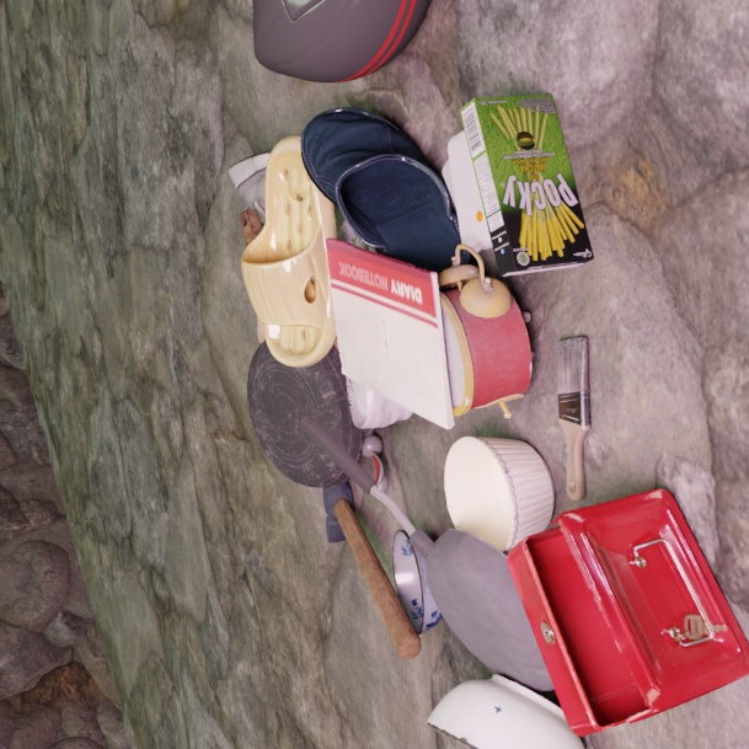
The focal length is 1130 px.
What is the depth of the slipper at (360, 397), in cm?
122.8
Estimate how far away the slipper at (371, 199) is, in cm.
112.8
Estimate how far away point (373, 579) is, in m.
1.289
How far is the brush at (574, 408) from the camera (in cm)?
98.8
